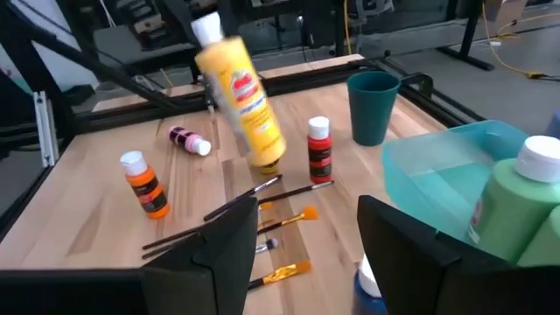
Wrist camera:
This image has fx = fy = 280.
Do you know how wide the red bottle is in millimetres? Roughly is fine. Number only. 31
